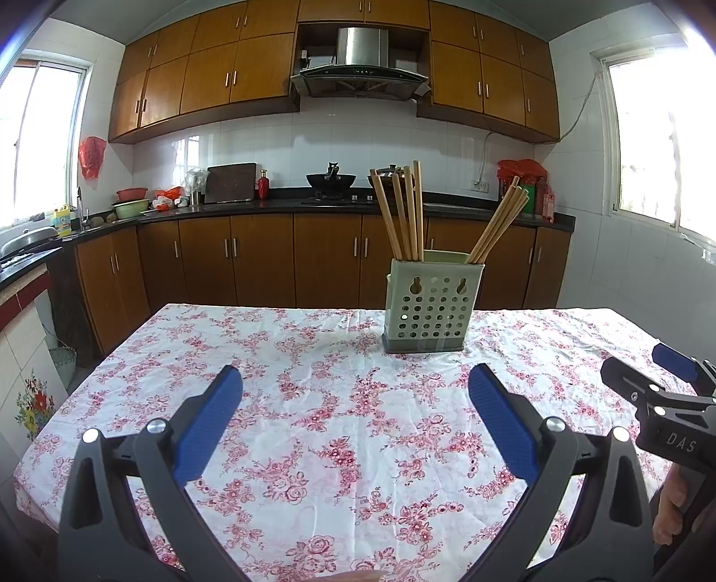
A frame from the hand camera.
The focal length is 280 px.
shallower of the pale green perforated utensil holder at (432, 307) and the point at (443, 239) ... The pale green perforated utensil holder at (432, 307)
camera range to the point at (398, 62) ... 4.9 ft
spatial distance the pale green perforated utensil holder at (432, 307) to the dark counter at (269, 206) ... 4.2 ft
